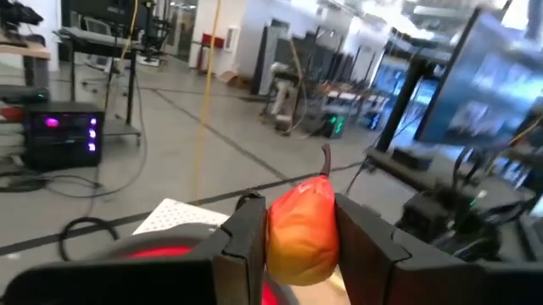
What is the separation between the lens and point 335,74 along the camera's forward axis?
5.513 m

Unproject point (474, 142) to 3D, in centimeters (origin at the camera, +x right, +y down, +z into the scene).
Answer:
(81.9, -5.1, 110.6)

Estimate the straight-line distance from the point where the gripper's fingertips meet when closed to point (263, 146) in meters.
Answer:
3.904

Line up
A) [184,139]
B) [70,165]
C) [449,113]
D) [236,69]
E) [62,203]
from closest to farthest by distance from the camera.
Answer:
[449,113], [62,203], [70,165], [184,139], [236,69]

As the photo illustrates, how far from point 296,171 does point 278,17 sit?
4.057m

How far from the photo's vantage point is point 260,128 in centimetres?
479.7

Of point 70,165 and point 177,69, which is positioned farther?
point 177,69

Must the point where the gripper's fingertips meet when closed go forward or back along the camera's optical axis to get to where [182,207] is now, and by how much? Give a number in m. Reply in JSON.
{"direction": "forward", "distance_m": 0.363}

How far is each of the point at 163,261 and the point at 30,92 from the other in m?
2.801

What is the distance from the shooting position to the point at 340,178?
140.05 inches

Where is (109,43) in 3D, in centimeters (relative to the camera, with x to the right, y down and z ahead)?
(-150.4, -102.7, 249.9)

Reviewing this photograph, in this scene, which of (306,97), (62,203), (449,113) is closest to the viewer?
(449,113)

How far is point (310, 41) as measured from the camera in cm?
508.2

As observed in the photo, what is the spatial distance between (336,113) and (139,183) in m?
3.817

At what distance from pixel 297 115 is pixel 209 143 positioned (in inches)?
83.77

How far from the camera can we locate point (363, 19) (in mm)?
5427

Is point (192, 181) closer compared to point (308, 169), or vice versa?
point (192, 181)

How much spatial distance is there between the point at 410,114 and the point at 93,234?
5.905 ft

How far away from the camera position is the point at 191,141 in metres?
3.450

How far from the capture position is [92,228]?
5.396 ft

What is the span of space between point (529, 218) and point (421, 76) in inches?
25.61

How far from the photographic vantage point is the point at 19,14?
81.77 inches

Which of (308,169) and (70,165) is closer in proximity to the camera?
(70,165)

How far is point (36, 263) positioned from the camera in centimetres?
139.0

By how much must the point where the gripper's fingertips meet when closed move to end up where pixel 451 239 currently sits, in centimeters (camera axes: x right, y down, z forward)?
(28.0, 11.8, 33.3)

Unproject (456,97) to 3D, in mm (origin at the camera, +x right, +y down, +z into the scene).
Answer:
(614, -193, 916)

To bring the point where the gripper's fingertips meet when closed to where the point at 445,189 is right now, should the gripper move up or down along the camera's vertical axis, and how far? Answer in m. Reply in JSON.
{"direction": "down", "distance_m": 0.036}
